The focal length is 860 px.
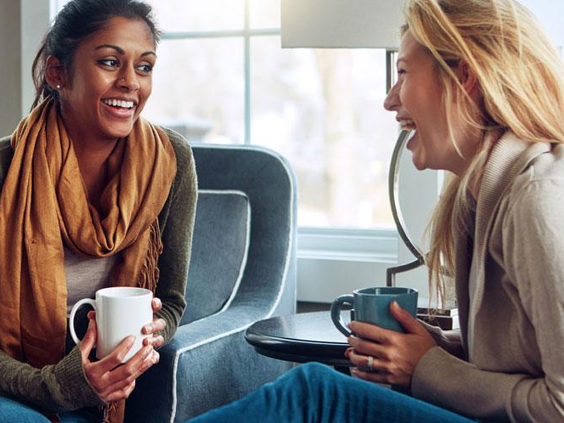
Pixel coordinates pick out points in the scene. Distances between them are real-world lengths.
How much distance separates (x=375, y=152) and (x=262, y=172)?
0.53 m

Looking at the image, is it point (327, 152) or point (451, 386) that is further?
point (327, 152)

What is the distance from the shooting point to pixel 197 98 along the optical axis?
8.84 ft

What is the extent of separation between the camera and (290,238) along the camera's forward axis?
84.8 inches

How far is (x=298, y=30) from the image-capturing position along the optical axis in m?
1.80

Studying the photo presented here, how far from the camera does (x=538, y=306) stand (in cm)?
110

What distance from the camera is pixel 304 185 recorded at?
8.81ft

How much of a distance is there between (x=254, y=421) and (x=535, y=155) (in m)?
0.54

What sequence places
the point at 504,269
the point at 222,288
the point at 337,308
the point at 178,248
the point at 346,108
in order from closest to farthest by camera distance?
the point at 504,269 < the point at 337,308 < the point at 178,248 < the point at 222,288 < the point at 346,108

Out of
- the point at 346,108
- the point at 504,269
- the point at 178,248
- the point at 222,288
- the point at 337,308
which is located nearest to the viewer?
the point at 504,269

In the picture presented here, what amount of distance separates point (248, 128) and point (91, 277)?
103 centimetres

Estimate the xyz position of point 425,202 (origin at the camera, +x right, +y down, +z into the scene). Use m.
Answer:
(0.38, -0.02, 2.28)

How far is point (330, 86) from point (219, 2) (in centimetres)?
44

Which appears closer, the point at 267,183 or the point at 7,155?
the point at 7,155

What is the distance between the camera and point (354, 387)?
1218mm

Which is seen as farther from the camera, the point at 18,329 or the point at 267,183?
the point at 267,183

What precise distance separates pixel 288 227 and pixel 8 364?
0.84 metres

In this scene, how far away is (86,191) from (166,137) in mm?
213

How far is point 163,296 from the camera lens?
1791 mm

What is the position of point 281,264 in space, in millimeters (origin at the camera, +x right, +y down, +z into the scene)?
(-1, 130, 2120)

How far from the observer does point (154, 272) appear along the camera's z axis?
5.80 ft

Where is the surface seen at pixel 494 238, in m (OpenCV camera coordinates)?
(0.30, 0.04, 1.21)

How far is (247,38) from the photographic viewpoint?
103 inches
